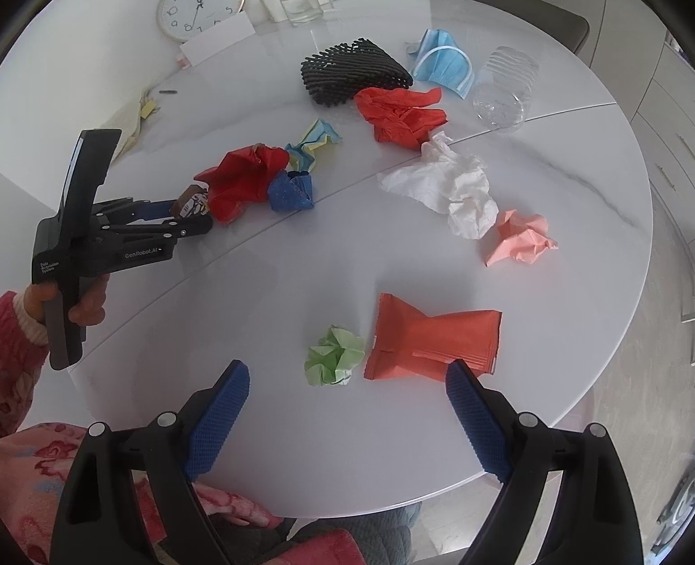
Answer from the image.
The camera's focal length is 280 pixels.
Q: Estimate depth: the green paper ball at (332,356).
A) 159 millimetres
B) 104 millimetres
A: A
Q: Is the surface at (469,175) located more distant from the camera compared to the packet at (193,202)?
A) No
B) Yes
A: A
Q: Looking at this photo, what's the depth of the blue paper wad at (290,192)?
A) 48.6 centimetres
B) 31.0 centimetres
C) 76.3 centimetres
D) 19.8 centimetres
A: D
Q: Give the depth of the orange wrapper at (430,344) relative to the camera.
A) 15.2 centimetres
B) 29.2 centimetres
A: A
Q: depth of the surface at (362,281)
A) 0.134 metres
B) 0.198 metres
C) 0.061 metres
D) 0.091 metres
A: B
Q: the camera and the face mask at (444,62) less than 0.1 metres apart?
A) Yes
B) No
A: B
